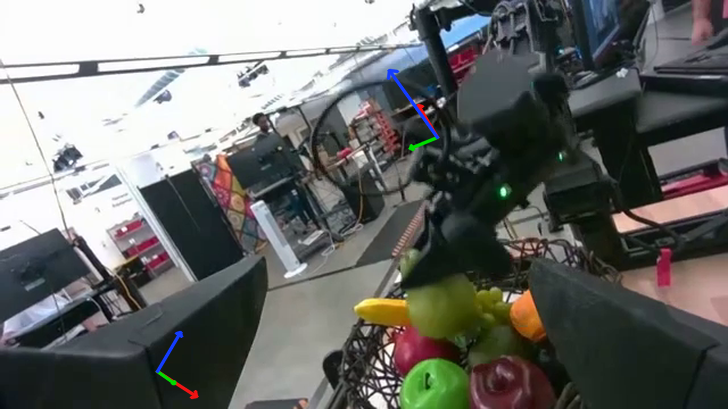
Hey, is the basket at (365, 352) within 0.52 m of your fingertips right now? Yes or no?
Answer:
Yes.
